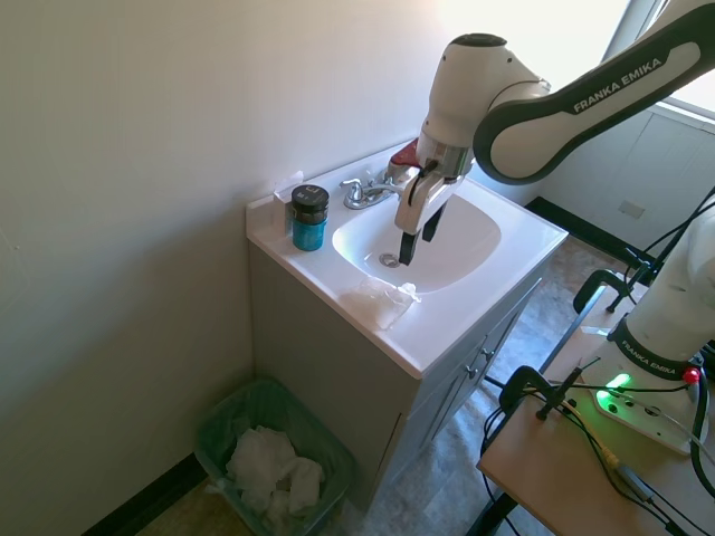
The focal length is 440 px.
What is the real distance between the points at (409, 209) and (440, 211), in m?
0.157
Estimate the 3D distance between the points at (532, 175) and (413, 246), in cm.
23.8
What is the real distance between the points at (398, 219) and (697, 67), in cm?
36.2
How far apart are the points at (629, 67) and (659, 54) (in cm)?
2.6
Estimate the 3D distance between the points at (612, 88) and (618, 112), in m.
0.026
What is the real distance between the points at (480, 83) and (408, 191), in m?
0.162
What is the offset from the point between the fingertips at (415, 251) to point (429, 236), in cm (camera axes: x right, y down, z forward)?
2.8, -2.9, 1.6
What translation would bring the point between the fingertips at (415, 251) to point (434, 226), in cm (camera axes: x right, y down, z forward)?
3.4, -4.5, -0.1
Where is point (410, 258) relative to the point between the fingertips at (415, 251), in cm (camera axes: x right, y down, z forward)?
-1.4, 1.3, -5.4
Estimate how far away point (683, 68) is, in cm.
42.3
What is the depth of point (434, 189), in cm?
61.9
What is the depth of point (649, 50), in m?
0.420
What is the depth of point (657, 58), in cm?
42.1
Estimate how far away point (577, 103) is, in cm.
45.4
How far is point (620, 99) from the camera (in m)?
0.446
